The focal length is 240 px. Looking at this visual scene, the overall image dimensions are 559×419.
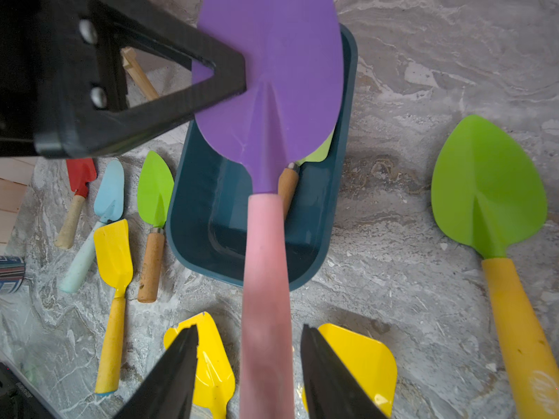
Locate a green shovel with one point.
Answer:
[319,150]

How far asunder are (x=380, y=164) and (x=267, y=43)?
0.597 ft

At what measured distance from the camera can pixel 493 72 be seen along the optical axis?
9.55 inches

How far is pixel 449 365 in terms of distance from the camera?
0.686 feet

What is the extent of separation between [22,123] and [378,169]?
10.32 inches

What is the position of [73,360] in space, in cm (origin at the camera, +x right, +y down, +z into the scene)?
(-30.7, 21.1, 31.5)

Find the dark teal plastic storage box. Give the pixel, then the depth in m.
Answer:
(313, 225), 0.256 m

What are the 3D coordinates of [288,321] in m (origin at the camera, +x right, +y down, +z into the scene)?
(0.003, 0.043, 0.099)

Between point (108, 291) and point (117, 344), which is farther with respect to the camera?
point (108, 291)

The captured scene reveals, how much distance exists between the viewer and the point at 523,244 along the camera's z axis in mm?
213

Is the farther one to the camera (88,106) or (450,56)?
(450,56)

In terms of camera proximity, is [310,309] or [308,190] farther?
[308,190]

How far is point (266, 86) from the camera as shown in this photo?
0.375ft

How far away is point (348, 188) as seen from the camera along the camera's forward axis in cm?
25.8

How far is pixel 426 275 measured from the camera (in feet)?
0.74

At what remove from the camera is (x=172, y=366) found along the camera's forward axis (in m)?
0.07

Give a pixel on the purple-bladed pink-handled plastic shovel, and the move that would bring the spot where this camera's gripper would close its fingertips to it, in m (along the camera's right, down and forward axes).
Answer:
(270, 91), offset (0.006, -0.104, 0.020)

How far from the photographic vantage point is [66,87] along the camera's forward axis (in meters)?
0.07

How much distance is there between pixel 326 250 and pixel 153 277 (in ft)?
0.70

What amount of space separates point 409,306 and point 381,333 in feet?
0.11
